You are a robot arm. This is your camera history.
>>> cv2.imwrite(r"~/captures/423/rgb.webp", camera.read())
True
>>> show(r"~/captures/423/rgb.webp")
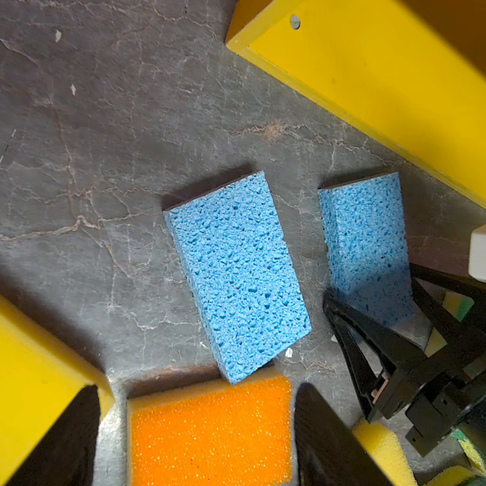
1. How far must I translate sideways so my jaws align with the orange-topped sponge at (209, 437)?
Right 1.0 cm.
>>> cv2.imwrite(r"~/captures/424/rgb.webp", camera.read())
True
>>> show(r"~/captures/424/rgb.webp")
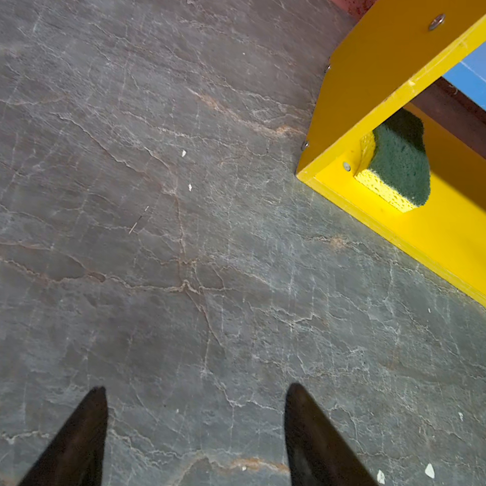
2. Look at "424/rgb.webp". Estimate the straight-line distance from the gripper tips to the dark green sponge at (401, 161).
Approximately 32.3 cm.
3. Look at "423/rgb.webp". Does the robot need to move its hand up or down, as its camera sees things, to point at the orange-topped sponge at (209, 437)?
Down.
